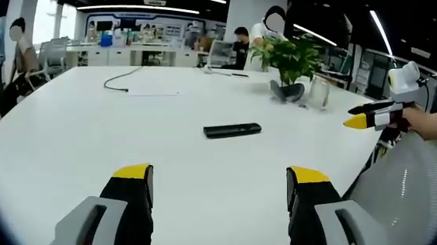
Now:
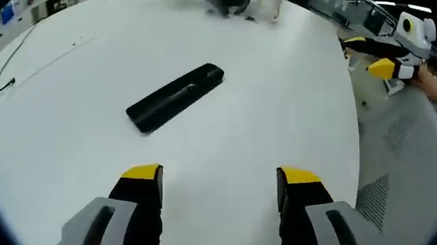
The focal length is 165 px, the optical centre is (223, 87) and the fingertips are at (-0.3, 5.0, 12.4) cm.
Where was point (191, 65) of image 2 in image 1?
[246, 123]
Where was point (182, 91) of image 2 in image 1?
[236, 130]
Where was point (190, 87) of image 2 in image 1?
[241, 130]
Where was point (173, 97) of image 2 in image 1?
[230, 131]
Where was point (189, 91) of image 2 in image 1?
[239, 131]
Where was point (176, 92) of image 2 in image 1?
[232, 129]
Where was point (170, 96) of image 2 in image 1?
[229, 130]
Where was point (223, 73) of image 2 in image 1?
[261, 129]
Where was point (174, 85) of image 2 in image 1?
[233, 126]
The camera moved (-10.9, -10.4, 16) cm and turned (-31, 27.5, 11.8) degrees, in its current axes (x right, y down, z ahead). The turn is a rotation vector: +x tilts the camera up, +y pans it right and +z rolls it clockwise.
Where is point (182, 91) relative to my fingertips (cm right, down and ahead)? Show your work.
In image 1: (236, 130)
Lens distortion: small
Corrected for the turn = (236, 130) rotated by (31, -27.5, -11.8) degrees = (151, 42)
Shift in y = 42 - 91 = -49 px
Pixels from centre = 42 - 87 = -45 px
Depth = (focal length * move down - pixels from centre * move ahead) / shift = (165 * (-10.4) - (-45) * 16) / (-49) = (-1716 - (-720)) / (-49) = -996 / (-49) = 20.3 cm
Right of the camera: about -5.2 cm
Down from the camera: about 0.4 cm
From the fingertips = (right, down, depth) - fingertips = (-5.2, 0.4, 20.3) - (-0.3, 5.0, 12.4) = (-4.9, -4.6, 7.9) cm
Is that point where the fingertips would close? no
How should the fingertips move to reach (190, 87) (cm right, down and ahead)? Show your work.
In image 1: (241, 130)
Lens distortion: small
Corrected for the turn = (241, 130) rotated by (31, -27.5, -11.8) degrees = (156, 41)
Shift in y = 41 - 87 = -46 px
Pixels from centre = 41 - 87 = -46 px
Depth = (focal length * move down - pixels from centre * move ahead) / shift = (165 * (-10.4) - (-46) * 16) / (-46) = (-1716 - (-736)) / (-46) = -980 / (-46) = 21.3 cm
Right of the camera = (x - centre x) * depth / focal length = (190 - 223) * 21.3 / 165 = -4.3 cm
Down from the camera = (y - centre y) * depth / focal length = (87 - 87) * 21.3 / 165 = 0.0 cm
From the fingertips = (right, down, depth) - fingertips = (-4.3, 0.0, 21.3) - (-0.3, 5.0, 12.4) = (-4.0, -5.0, 8.9) cm
Is that point where the fingertips would close? no
